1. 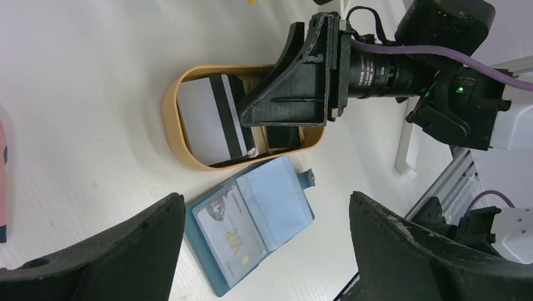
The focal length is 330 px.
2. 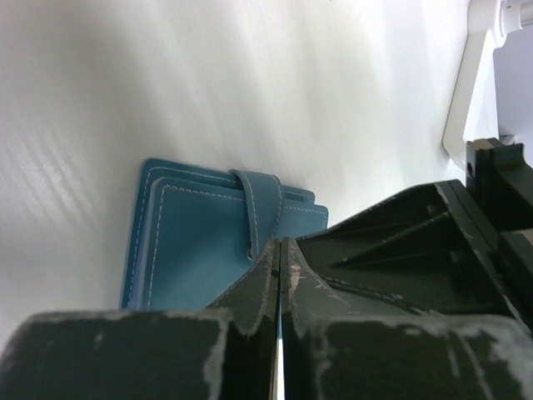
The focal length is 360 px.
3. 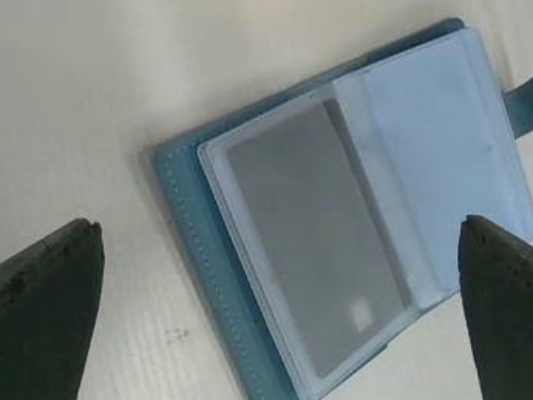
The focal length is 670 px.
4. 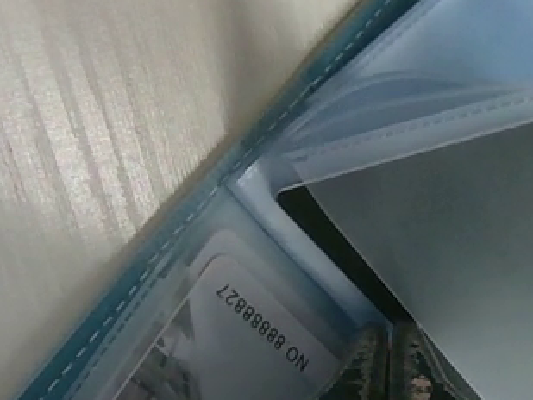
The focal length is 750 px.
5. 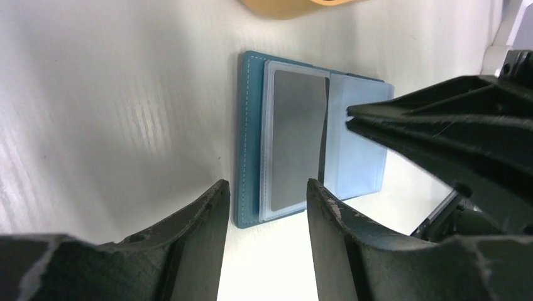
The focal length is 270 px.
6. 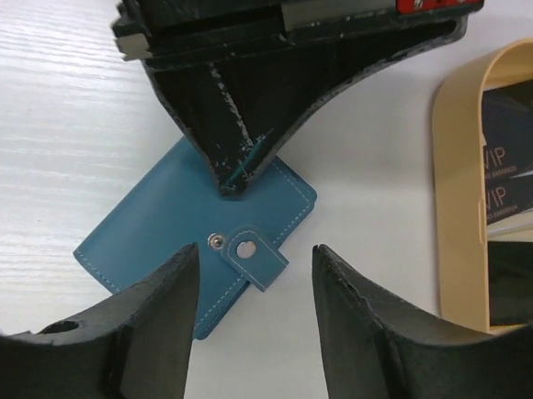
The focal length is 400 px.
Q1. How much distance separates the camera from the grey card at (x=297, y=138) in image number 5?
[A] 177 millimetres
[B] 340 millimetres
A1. A

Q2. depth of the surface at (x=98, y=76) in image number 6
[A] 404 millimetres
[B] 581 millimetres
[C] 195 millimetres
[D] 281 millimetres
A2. C

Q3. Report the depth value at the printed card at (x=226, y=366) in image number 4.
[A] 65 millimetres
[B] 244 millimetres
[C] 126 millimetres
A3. C

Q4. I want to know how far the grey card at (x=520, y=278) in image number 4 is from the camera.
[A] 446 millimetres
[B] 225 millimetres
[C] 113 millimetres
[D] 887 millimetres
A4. C

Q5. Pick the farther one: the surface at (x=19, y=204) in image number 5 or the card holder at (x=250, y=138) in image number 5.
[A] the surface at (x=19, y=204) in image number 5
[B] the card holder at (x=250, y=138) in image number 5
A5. B

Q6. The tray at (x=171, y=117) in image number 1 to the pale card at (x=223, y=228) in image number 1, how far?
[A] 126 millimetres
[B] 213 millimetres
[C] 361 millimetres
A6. A

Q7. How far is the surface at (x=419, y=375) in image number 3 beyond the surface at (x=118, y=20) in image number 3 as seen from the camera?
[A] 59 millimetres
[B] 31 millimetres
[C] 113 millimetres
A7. A

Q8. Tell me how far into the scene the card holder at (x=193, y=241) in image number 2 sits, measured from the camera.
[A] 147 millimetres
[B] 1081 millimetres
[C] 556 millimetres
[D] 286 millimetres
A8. A

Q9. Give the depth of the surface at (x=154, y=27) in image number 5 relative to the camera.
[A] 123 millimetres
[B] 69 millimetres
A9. A

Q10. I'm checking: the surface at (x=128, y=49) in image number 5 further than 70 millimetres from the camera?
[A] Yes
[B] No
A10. A

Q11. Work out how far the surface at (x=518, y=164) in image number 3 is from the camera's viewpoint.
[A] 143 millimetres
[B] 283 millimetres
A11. B

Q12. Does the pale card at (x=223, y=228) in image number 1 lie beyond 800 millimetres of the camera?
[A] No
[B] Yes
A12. A

